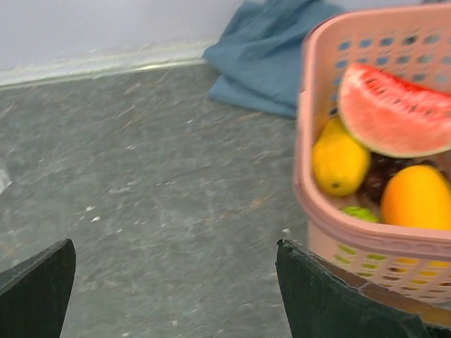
The direction the watermelon wedge must move sideways to be horizontally centred in the image is left.
To reach the horizontal middle of the picture, the yellow oblong fruit at (418, 199) must slide left.
The gripper backs away from the pink basket at (420, 43) by moving to the left.
For the pink basket at (420, 43) versus the watermelon wedge in the camera frame, the vertical direction is up.
